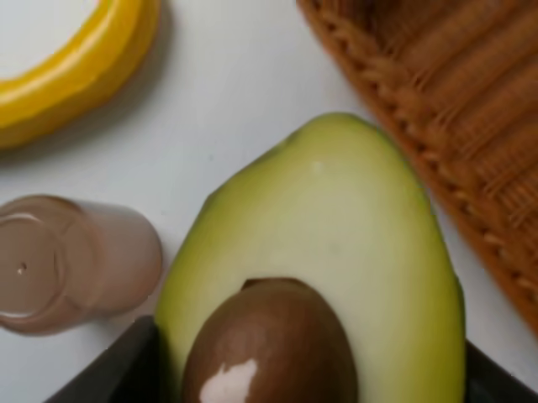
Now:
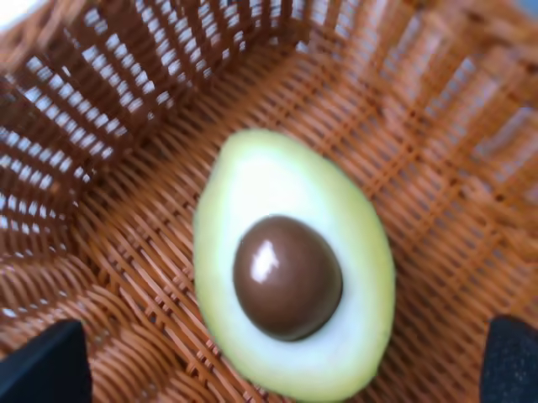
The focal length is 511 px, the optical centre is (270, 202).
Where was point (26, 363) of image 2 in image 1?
on the gripper
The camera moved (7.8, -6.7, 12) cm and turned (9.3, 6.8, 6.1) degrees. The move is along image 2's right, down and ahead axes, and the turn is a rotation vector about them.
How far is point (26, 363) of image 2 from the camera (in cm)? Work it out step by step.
Same point in image 1: it moves with the camera, so can't triangulate
Depth by eye ≈ 8.9 cm
